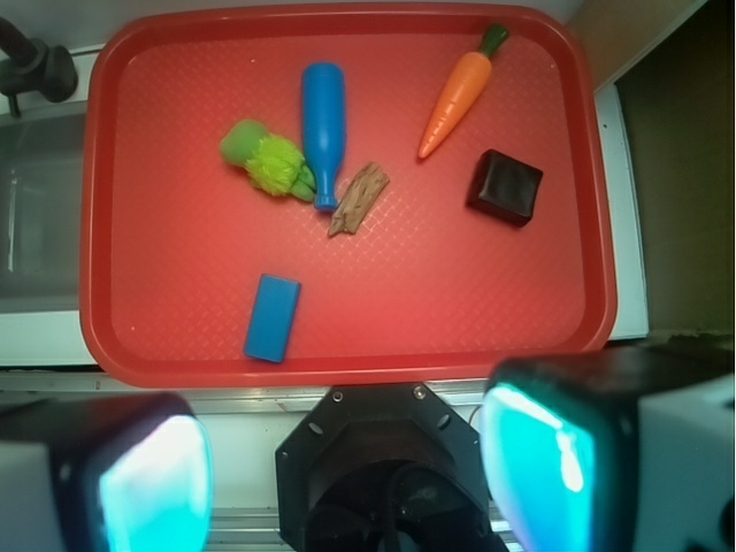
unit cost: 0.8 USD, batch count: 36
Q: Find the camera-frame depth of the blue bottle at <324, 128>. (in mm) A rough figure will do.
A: It's 267 millimeters away.
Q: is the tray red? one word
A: Yes
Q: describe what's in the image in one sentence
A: A red tray holds a blue bottle, an orange carrot, a fuzzy green toy, a piece of brown wood-like material, a dark block and a blue block, with a black gripper at the bottom edge.
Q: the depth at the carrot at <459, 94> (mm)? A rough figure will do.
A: It's roughly 279 millimeters from the lens.
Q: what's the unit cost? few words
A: 0.8 USD
